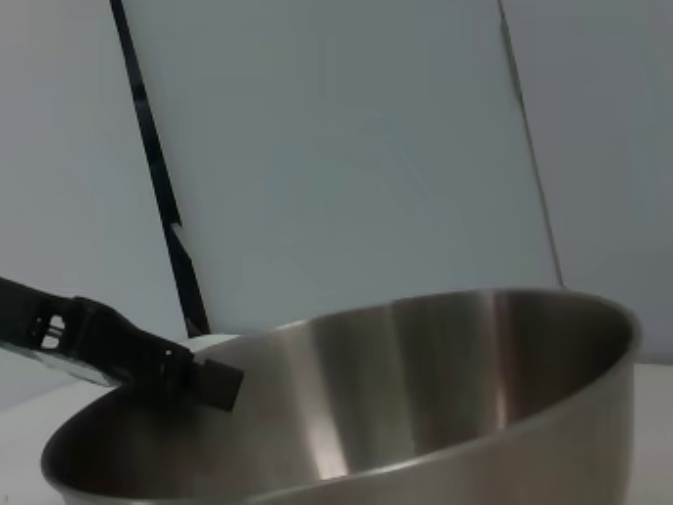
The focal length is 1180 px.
Query: Is the spot at [607, 486] or is the spot at [47, 85] the farther one from the camera? Answer in JSON.
Result: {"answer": "spot at [47, 85]"}
Query: How far does the camera sit from the spot at [239, 4], in cm? Answer in JSON.
Result: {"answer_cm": 86.5}
Query: Between the spot at [339, 20] and the spot at [73, 449], what's the distance, in cm? Answer in JSON.
Result: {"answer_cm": 40.9}
Query: Which is the more distant of the spot at [73, 449] and the spot at [370, 102]? Answer in JSON.
Result: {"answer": "spot at [370, 102]"}
